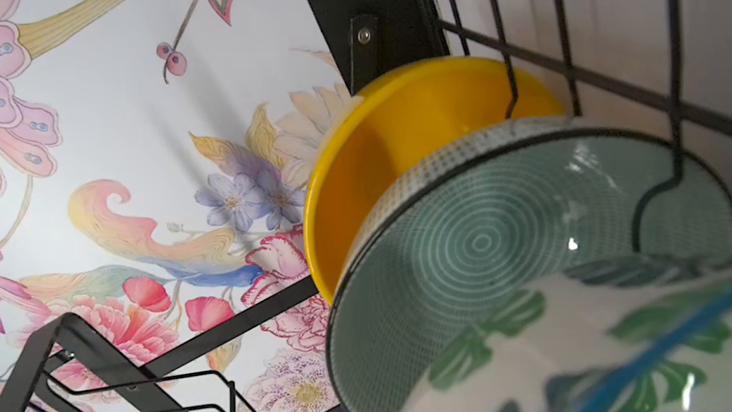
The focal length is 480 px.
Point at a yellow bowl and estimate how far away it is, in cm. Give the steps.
Pixel: (437, 99)
Edges: (305, 238), (477, 58)
Size in pixels = sqrt((477 - 305)^2 + (238 - 58)^2) = 249 px
Real size: about 8.1 cm
Depth = focal length * real size / size in pixels = 480 * 8.1 / 249 = 15.6 cm
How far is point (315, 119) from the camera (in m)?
0.342
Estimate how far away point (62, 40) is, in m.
0.279
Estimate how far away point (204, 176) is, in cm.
34.4
